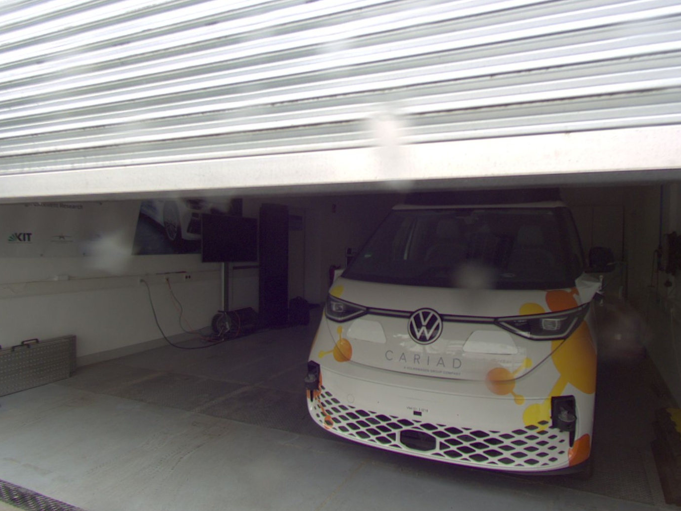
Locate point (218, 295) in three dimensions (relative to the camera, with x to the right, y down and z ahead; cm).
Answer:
(-195, 62, 796)

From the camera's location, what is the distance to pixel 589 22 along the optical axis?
1265mm

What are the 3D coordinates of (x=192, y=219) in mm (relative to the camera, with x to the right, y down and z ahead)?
(-577, -138, 1946)

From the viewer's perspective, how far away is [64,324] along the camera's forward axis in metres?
5.62

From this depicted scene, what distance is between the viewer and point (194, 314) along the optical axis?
7501 mm

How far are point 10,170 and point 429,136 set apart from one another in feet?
7.05

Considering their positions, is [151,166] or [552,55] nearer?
[552,55]

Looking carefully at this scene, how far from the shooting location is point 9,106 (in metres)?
2.43

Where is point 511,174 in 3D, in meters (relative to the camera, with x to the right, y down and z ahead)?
(0.49, -0.22, 1.40)

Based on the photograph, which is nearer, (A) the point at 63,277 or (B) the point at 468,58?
(B) the point at 468,58

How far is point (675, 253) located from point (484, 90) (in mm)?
4540

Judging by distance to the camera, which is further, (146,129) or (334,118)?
(146,129)

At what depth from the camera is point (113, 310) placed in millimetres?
6216

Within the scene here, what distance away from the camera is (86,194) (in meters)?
2.13

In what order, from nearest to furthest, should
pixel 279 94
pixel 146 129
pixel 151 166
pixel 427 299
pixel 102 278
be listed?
pixel 279 94 → pixel 151 166 → pixel 146 129 → pixel 427 299 → pixel 102 278

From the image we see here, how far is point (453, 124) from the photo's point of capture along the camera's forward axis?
4.53 feet

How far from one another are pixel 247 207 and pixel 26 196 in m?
1.29

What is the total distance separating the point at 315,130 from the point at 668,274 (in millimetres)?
5028

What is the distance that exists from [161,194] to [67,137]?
0.55 metres

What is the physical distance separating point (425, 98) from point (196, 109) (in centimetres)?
86

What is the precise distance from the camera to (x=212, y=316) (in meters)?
7.87

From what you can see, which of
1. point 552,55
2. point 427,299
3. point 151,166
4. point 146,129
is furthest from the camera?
point 427,299

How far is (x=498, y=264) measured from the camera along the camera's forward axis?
3265mm
